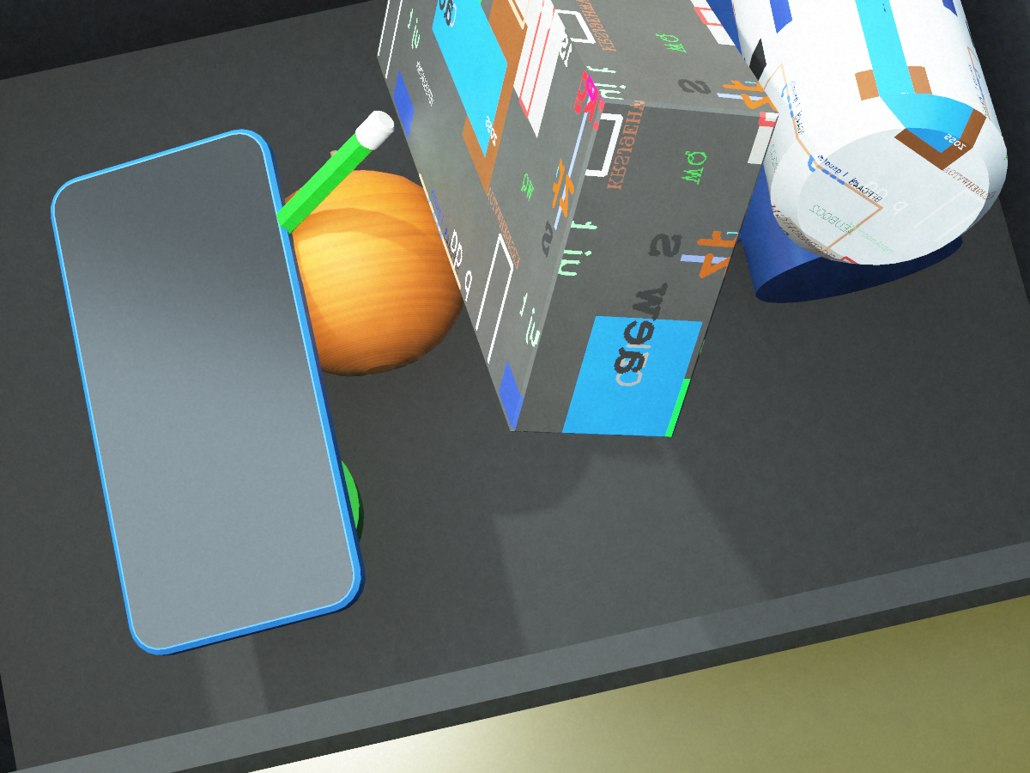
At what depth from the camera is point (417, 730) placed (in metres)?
0.627

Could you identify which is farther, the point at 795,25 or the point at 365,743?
the point at 365,743

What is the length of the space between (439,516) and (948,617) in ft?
0.560

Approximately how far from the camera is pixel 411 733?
636mm

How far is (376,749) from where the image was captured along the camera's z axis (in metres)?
0.655

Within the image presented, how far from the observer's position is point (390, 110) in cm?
69.5

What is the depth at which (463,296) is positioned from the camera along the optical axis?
52.4cm

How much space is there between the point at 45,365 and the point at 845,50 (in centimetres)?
30.4

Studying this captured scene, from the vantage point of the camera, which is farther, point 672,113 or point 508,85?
point 508,85

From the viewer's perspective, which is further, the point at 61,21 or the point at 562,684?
the point at 61,21

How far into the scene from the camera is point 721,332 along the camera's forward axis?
0.678m

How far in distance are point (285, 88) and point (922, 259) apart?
0.739ft

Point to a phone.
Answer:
[205,396]

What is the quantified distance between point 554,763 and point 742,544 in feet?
0.310

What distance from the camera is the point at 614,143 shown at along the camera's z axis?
43.8 cm

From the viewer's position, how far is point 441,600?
2.170 feet

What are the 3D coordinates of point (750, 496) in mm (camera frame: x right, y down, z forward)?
(78, 36, 667)

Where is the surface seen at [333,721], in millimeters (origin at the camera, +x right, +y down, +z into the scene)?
(-49, 90, 538)
